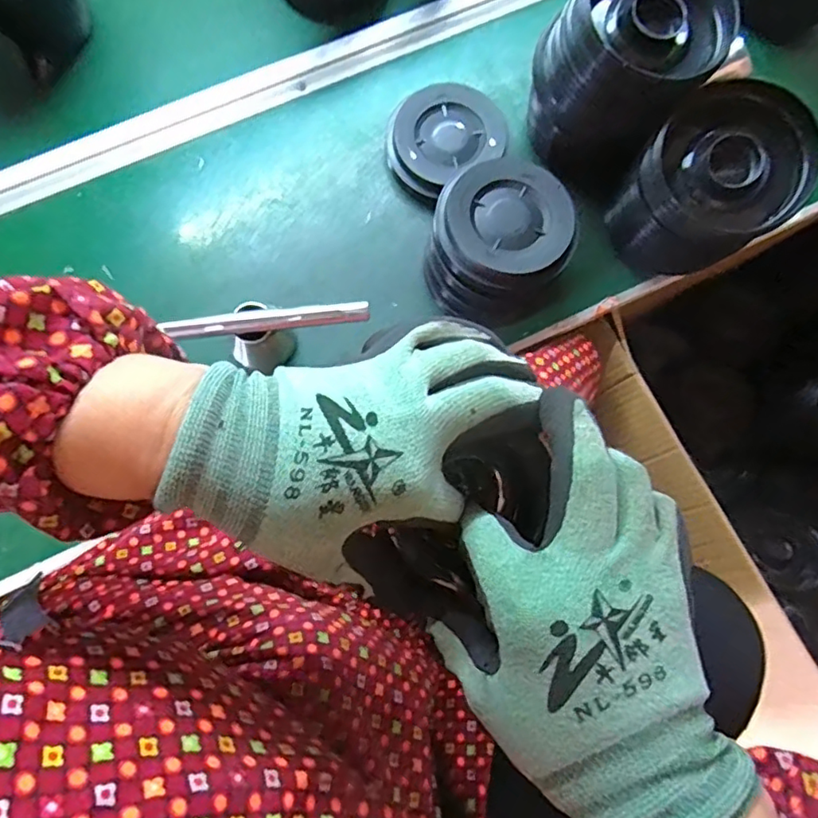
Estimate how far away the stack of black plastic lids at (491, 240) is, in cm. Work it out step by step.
Opposite edges: (499, 158), (499, 325)
Real size: about 15.4 cm
Apparent size = 325 - 158 = 167 px
Focal length: about 580 px
Distance = focal length * real size / apparent size = 580 * 15.4 / 167 = 53.5 cm
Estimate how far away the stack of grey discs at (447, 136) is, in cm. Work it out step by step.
Opposite edges: (391, 171), (492, 101)
Real size: about 12.2 cm
Apparent size = sqrt((492 - 391)^2 + (171 - 101)^2) = 123 px
Distance = focal length * real size / apparent size = 580 * 12.2 / 123 = 57.5 cm
